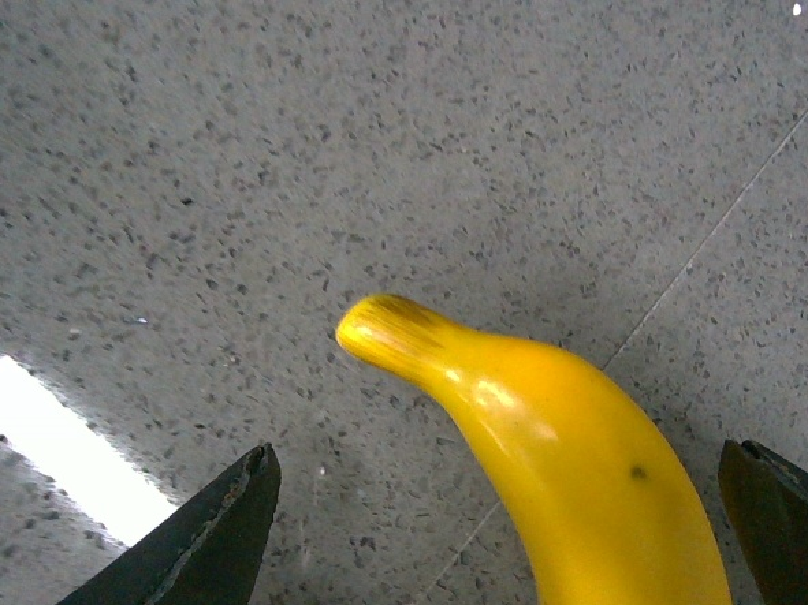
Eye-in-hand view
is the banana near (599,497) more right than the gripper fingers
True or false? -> True
